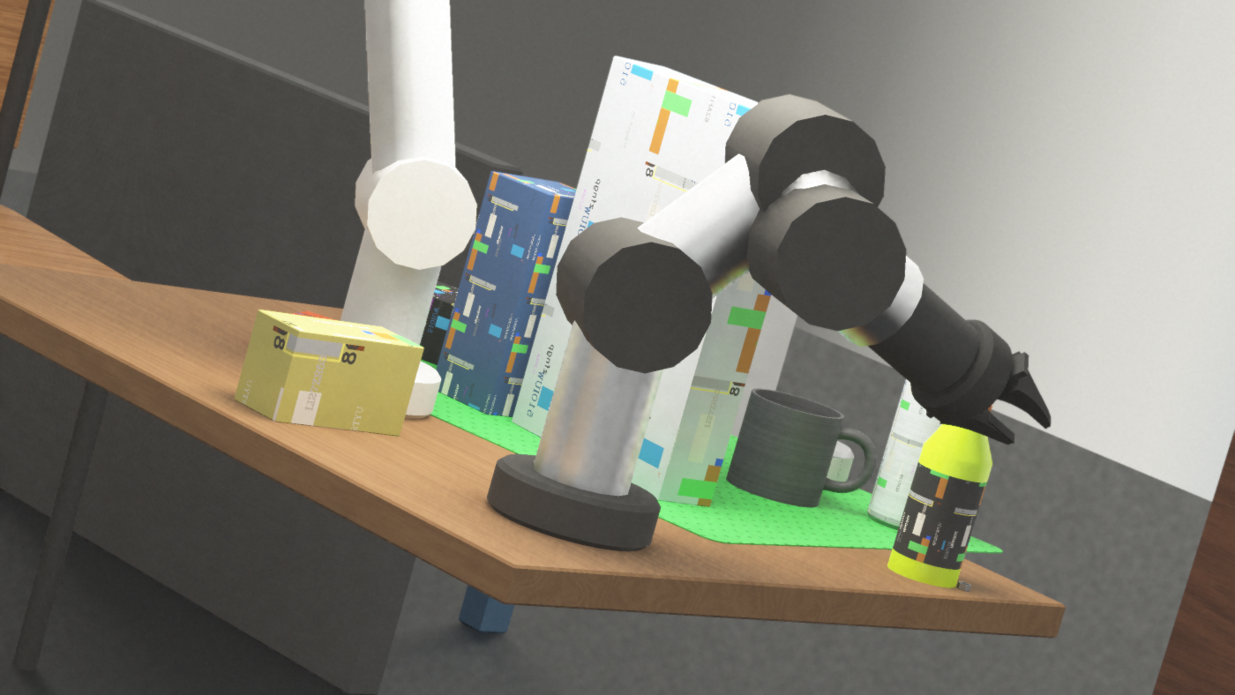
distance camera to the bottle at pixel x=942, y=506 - 2.88 m.
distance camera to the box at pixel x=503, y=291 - 3.07 m.
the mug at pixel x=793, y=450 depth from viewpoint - 3.05 m.
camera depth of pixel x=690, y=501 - 2.93 m.
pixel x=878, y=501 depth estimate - 3.09 m.
